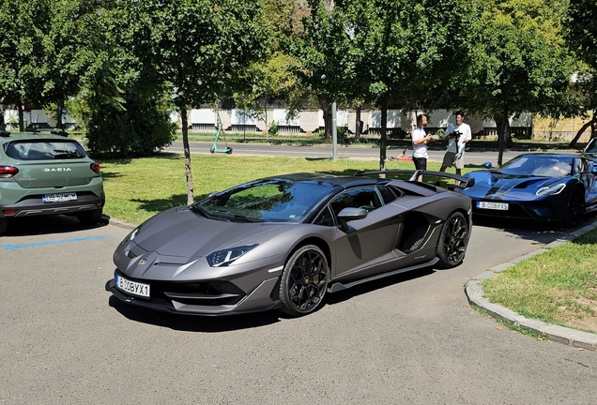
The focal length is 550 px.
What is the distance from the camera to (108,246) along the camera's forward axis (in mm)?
8469

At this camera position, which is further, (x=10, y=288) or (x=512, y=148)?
(x=512, y=148)

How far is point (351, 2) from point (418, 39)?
179 centimetres

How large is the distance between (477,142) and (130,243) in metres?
42.6

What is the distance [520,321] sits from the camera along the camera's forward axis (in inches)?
199

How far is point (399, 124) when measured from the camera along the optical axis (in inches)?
1994

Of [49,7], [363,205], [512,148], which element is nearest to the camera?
[363,205]

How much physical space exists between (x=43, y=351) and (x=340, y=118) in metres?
47.5

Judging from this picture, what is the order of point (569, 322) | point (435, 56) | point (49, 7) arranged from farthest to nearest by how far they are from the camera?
point (49, 7) > point (435, 56) > point (569, 322)

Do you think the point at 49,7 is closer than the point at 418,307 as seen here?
No

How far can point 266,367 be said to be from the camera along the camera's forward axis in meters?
4.20

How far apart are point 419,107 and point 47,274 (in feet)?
131

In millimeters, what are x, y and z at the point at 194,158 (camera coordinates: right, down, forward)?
(-4684, -1971, 25000)

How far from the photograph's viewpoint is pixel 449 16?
11781 millimetres

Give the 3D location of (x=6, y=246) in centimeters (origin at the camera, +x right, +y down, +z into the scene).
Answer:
(-442, 66, 838)

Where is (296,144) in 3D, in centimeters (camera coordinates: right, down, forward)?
(-17, -425, 4078)

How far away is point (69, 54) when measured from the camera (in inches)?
579

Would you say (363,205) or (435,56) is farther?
(435,56)

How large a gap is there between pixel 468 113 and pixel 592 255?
113 ft

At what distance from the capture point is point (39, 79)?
1470cm

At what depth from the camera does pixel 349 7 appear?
12305 millimetres

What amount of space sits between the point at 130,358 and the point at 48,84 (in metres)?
12.2

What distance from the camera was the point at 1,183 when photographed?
8734 mm
